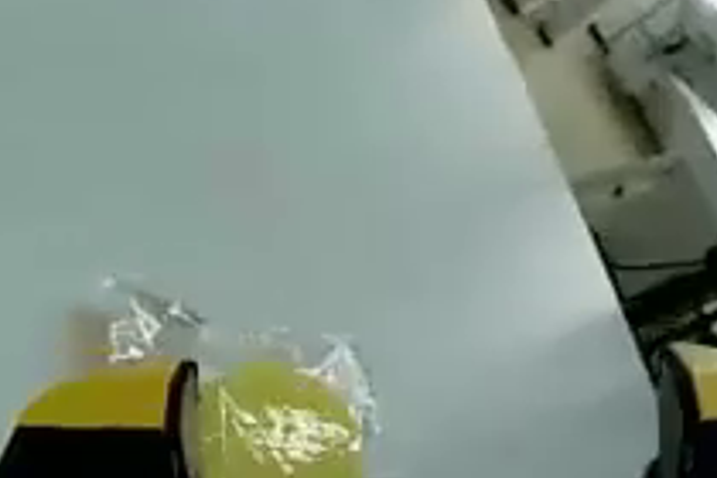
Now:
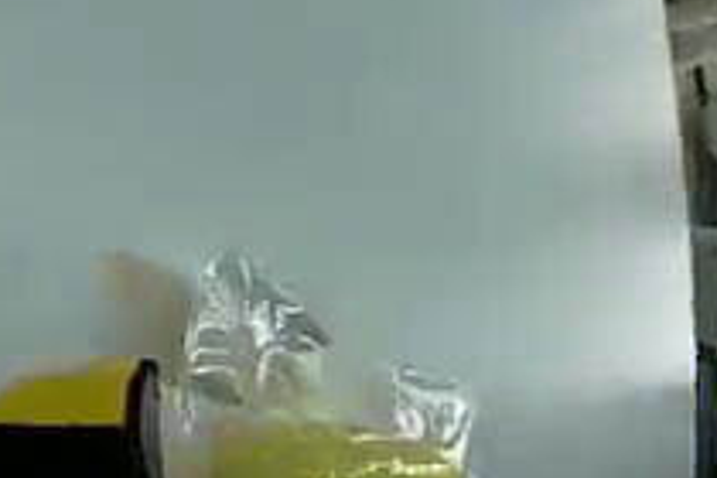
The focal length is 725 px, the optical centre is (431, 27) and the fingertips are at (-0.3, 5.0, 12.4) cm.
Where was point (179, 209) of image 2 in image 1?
[99, 262]
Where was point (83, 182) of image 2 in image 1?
[22, 259]
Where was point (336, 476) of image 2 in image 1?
[243, 415]
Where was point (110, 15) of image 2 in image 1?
[7, 155]
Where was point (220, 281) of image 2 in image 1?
[120, 298]
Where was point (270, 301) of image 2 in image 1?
[154, 303]
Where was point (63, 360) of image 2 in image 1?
[74, 373]
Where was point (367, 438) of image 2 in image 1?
[261, 385]
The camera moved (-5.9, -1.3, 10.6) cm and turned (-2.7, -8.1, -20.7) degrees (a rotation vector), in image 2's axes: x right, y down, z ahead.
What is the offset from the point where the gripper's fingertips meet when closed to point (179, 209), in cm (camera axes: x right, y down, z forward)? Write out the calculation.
Match in image 1: (99, 262)
Lens distortion: noticeable, but triangulation still works here
With the camera's turn undone = (99, 262) rotated by (2.7, 8.1, 20.7) degrees = (167, 108)
Shift in y = 108 - 209 = -101 px
Pixels from centre = 108 - 27 = 81 px
Depth = (focal length * move down - pixels from centre * move ahead) / shift = (725 * (-1.3) - 81 * 10.6) / (-101) = (-942.5 - 858.6) / (-101) = -1801.1 / (-101) = 17.8 cm
Right of the camera ≈ -6.6 cm
Down from the camera ≈ 4.8 cm
From the fingertips = (right, down, depth) - fingertips = (-6.6, 4.8, 17.8) - (-0.3, 5.0, 12.4) = (-6.3, -0.2, 5.4) cm
Between the fingers? no
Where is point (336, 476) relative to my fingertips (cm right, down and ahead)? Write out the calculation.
Match in image 1: (243, 415)
Lens distortion: too large to triangulate
Estimated depth ≈ 15.2 cm
Right of the camera ≈ -2.3 cm
Down from the camera ≈ 11.0 cm
From the fingertips = (right, down, depth) - fingertips = (-2.3, 11.0, 15.2) - (-0.3, 5.0, 12.4) = (-2.0, 6.0, 2.8) cm
Between the fingers? no
